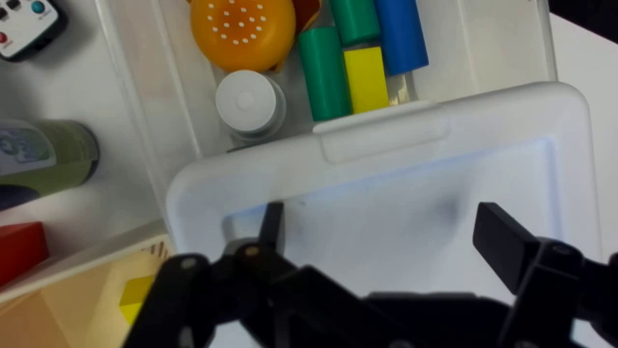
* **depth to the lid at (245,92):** 203mm
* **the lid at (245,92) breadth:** 35mm
